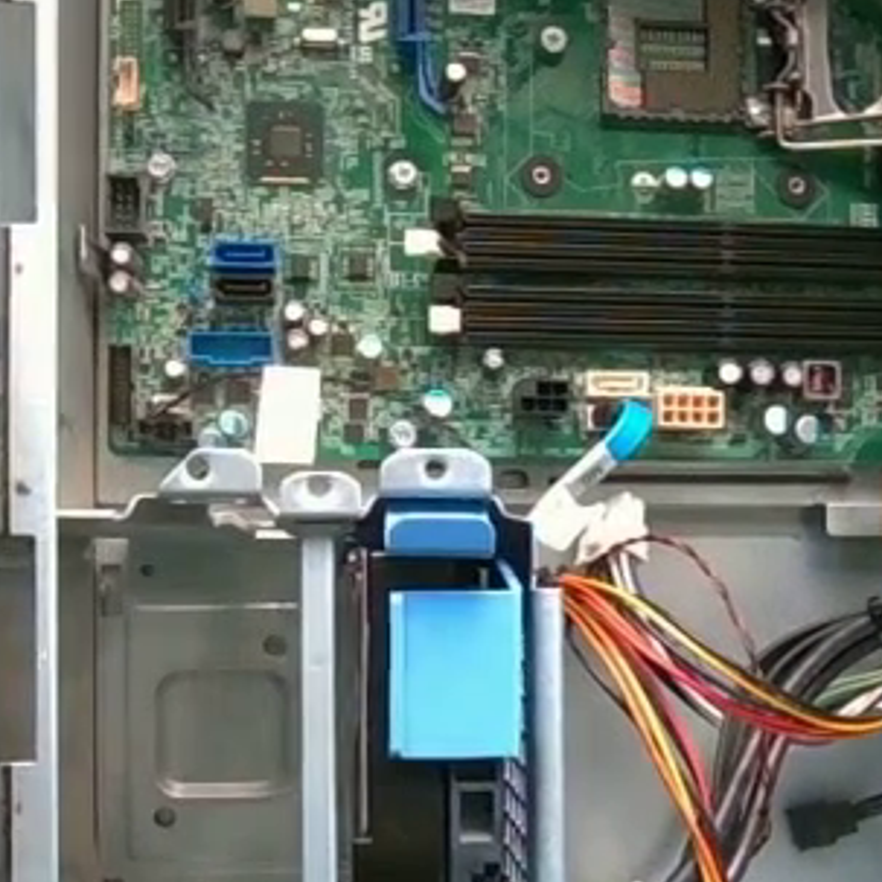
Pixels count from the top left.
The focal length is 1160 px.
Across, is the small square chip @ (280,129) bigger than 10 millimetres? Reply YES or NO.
YES
